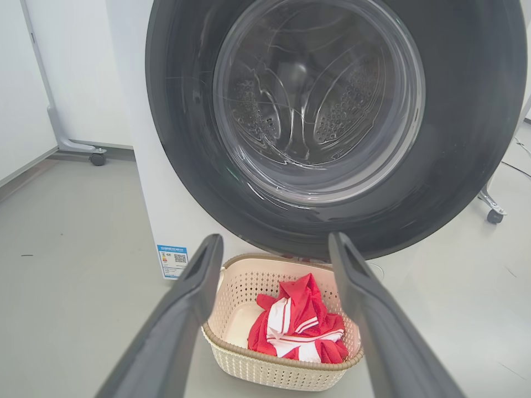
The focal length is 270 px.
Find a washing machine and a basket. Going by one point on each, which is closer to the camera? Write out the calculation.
Washing machine: pixel (324, 109), depth ~ 44.4 cm
Basket: pixel (253, 272), depth ~ 56.5 cm
Compare the depths: 44.4 < 56.5
Answer: washing machine
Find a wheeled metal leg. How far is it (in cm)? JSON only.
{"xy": [496, 213], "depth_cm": 98.2}
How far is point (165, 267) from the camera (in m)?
0.600
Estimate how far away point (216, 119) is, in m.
0.436
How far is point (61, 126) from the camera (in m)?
1.082
